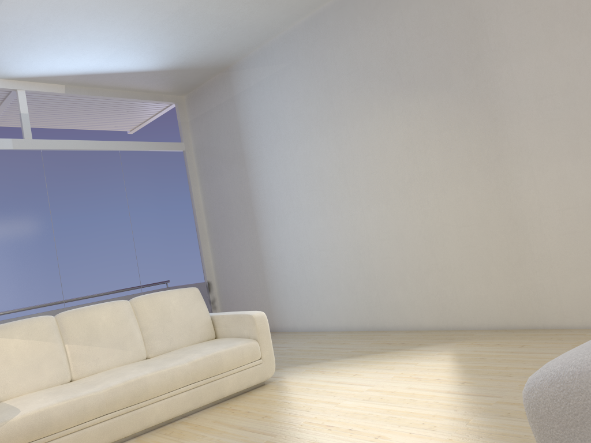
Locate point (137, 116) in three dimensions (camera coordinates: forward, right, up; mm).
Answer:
(8023, -2474, 1642)

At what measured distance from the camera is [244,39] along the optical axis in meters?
6.11

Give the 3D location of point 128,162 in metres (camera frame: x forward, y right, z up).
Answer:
(6.96, -2.27, 0.80)

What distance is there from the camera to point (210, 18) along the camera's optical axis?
5.45 meters

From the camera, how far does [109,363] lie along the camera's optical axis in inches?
147

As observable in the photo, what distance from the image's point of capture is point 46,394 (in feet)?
10.5

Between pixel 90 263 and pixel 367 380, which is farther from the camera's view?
pixel 90 263

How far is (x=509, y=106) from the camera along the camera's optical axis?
4.26m

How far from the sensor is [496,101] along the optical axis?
434 cm

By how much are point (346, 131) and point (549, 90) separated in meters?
2.09

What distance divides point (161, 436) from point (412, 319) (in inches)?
111

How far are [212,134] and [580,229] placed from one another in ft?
16.1

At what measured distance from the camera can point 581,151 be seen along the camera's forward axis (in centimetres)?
390

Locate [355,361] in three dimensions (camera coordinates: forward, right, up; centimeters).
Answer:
(425, 50, -117)

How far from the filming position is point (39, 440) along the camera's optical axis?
9.43 feet

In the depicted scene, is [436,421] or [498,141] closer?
[436,421]

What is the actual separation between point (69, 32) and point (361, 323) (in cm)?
431

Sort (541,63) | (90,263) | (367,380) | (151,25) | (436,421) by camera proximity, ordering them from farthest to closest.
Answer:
(90,263)
(151,25)
(541,63)
(367,380)
(436,421)

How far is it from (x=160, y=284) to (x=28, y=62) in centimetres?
315

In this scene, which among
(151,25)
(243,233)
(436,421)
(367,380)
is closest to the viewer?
(436,421)

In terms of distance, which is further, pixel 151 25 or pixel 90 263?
pixel 90 263

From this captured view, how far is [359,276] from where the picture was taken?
5.58 meters

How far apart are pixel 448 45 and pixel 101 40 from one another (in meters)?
3.59
